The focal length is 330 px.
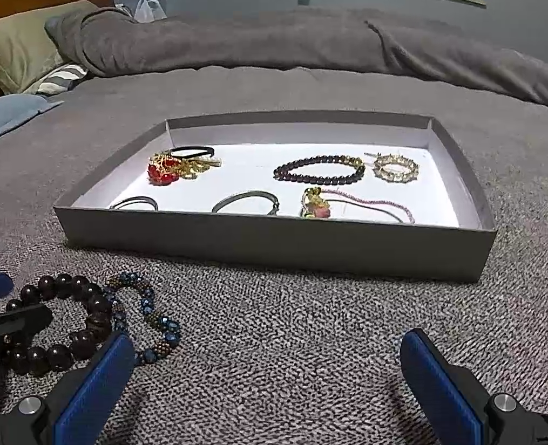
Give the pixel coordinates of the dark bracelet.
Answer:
(74, 322)

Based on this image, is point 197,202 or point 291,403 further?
point 197,202

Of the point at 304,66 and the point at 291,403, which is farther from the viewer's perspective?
the point at 304,66

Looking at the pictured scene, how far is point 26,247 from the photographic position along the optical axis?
22.4 centimetres

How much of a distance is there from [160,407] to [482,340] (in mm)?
149

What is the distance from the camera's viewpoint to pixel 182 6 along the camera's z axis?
6.640 ft

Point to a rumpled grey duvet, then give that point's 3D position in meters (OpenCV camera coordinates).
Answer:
[322, 41], at (0.115, -0.425, 0.691)

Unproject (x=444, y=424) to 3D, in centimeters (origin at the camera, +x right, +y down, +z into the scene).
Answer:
(4.7, 5.4, 7.0)

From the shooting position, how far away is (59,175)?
34.0 cm

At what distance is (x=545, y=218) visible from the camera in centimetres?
20.7

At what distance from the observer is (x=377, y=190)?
25.0 cm

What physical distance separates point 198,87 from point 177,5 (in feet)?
6.623

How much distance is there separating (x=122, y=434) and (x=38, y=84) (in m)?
1.167

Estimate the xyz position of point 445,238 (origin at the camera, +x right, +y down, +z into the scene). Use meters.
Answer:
(0.088, 0.007, 0.154)

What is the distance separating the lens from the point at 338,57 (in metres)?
0.679

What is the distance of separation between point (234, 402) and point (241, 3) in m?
2.461

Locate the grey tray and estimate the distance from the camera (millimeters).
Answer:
(278, 241), 177 millimeters

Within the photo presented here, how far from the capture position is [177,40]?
0.818 meters

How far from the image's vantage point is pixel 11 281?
18.4cm

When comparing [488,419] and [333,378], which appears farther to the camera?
[333,378]
